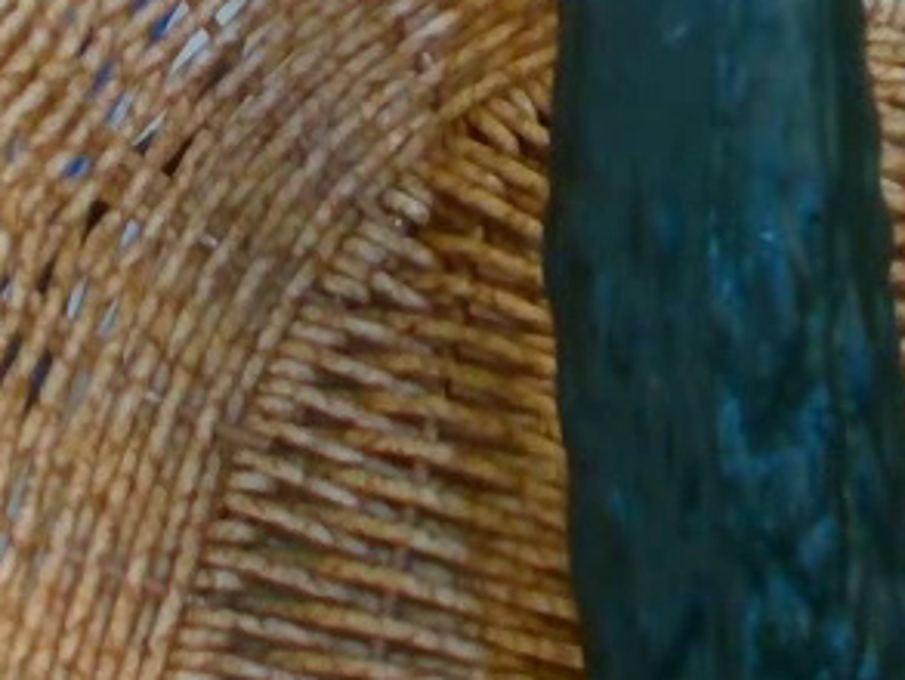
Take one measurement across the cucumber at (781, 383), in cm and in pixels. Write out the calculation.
Real size ≈ 3.3 cm
Endpoints: (559, 407), (903, 370)
Size in the image = √((903 - 559)² + (407 - 370)²) = 346 px
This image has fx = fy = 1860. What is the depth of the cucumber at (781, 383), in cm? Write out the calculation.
Depth = focal length × real size / size in the image = 1860 × 3.3 / 346 = 17.7 cm
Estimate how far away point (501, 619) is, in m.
0.232
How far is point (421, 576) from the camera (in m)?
0.234
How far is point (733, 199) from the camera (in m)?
0.173
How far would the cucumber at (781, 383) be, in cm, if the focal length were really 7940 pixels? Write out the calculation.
Depth = focal length × real size / size in the image = 7940 × 3.3 / 346 = 75.7 cm
